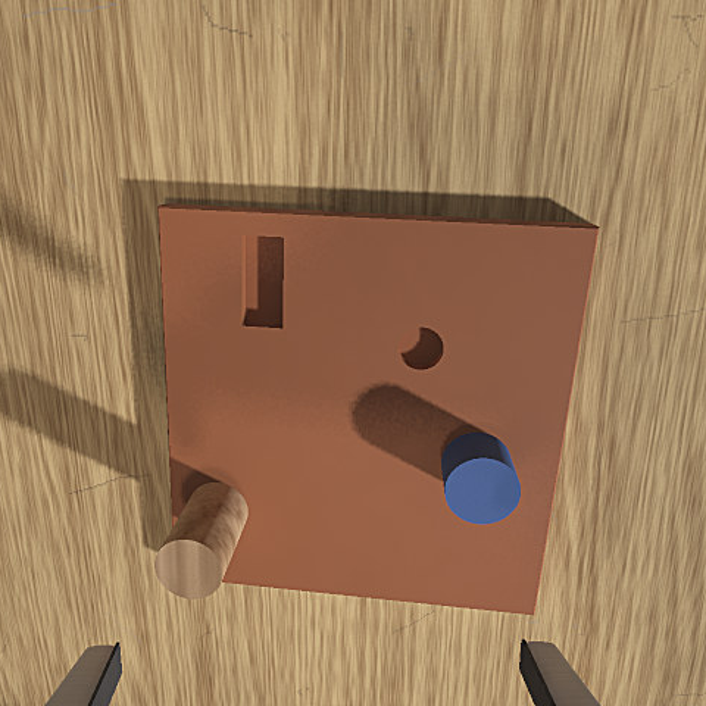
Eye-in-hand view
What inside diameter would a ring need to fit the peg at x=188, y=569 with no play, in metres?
0.020
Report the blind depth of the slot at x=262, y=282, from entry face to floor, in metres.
0.005
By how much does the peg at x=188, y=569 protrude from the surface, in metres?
0.032
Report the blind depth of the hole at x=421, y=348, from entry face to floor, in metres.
0.004
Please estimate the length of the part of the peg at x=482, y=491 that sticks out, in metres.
0.017
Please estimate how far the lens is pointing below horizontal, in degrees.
71
